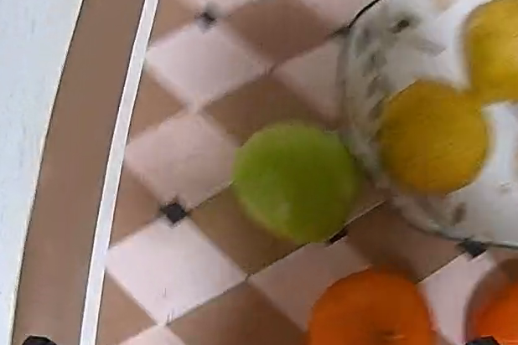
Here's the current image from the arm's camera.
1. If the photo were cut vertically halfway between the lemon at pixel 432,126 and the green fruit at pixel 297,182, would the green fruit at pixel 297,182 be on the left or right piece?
left
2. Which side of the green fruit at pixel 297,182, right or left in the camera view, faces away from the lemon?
left
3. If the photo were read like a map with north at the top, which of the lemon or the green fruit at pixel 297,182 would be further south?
the green fruit
